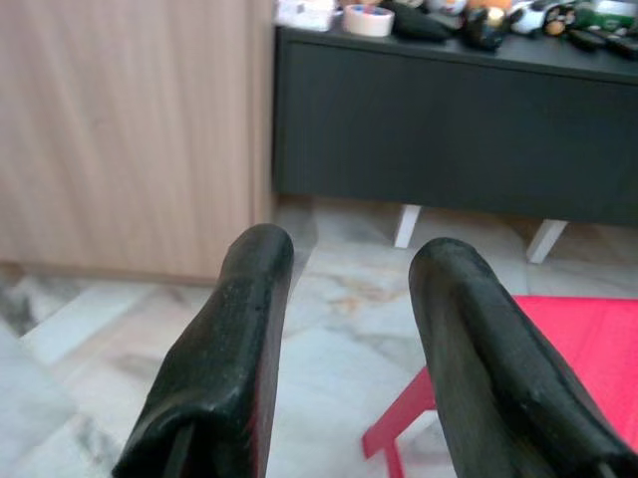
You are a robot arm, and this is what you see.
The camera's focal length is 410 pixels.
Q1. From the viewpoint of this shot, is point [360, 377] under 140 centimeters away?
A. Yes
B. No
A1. A

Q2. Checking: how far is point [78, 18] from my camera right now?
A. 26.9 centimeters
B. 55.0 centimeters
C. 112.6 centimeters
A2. B

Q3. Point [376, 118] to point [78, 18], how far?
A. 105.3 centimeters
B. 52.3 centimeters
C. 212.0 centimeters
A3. B

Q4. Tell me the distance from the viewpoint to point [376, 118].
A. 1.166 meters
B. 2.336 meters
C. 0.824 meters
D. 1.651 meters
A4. C

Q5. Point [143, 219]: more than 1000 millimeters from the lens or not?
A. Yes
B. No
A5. B

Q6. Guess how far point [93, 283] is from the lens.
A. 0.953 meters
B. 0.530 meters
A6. A

